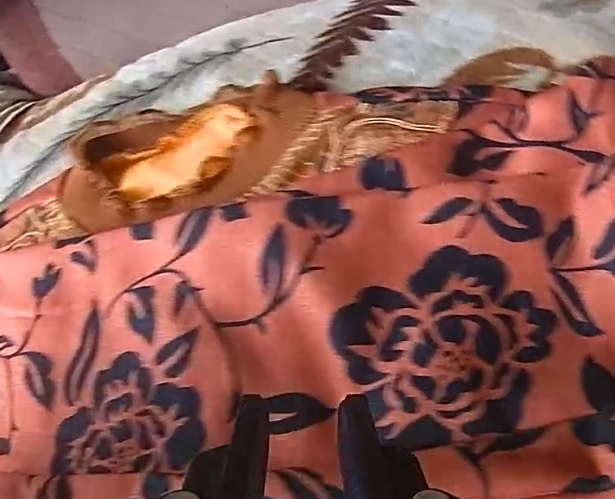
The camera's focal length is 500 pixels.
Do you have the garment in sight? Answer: yes
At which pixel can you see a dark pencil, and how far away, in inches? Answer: no dark pencil in view
